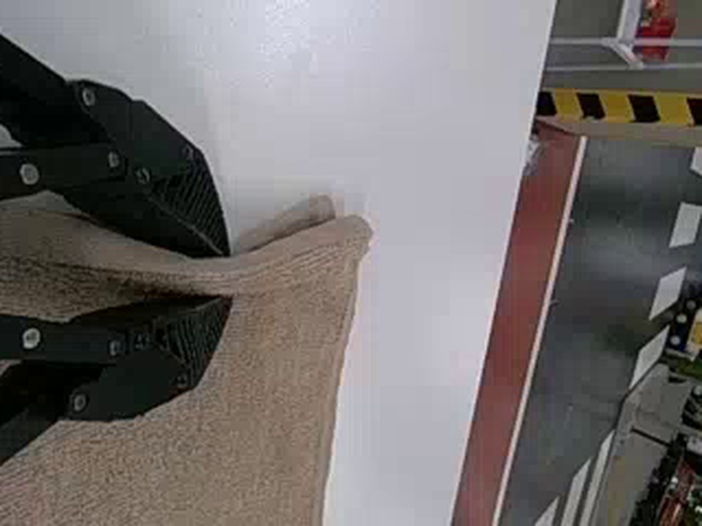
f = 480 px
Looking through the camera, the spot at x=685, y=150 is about 187 inches away.
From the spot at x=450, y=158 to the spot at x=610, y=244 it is 153 inches.
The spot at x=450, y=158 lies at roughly 12 inches from the camera.
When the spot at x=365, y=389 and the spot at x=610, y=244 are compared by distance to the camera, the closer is the spot at x=365, y=389.
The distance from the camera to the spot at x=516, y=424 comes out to 120 inches.
